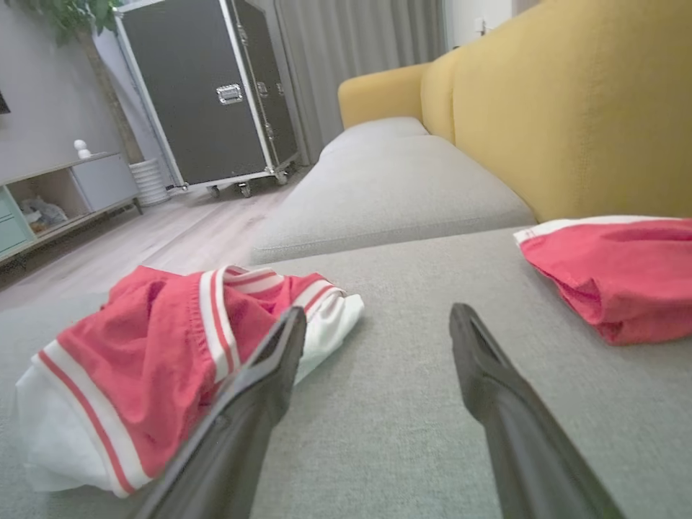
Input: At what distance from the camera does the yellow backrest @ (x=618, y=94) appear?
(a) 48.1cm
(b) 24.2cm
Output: a
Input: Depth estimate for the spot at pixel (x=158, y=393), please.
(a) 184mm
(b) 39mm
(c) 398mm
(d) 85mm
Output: a
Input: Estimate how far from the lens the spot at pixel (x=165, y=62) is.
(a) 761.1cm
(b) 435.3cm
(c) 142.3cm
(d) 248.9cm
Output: d
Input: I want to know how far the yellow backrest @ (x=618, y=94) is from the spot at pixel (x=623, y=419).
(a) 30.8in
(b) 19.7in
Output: b
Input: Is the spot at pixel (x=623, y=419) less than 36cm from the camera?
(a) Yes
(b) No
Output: a
